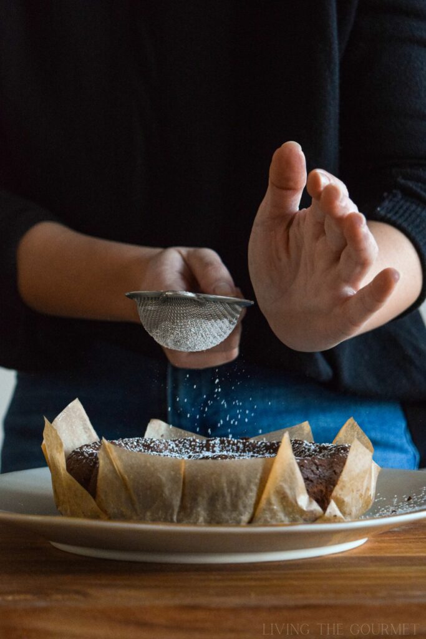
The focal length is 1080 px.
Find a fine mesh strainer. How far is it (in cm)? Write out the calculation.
Location: (187, 317)
Edge pixels: (138, 312), (237, 320)
Size in pixels = √((237 - 138)² + (320 - 312)²) = 99 px
Actual size ≈ 6.9 cm
Depth = focal length × actual size / size in pixels = 1080 × 6.9 / 99 = 75.3 cm
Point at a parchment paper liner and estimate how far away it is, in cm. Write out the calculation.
Location: (206, 479)
Edge pixels: (52, 472), (374, 487)
Size in pixels = √((374 - 52)² + (487 - 472)²) = 322 px
Actual size ≈ 18.3 cm
Depth = focal length × actual size / size in pixels = 1080 × 18.3 / 322 = 61.4 cm
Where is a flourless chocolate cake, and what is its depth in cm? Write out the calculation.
Location: (304, 452)
Edge pixels: (70, 454), (344, 462)
Size in pixels = √((344 - 70)² + (462 - 454)²) = 274 px
Actual size ≈ 17.2 cm
Depth = focal length × actual size / size in pixels = 1080 × 17.2 / 274 = 67.8 cm
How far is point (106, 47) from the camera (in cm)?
100.5
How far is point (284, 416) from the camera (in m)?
0.919
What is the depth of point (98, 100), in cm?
101.0
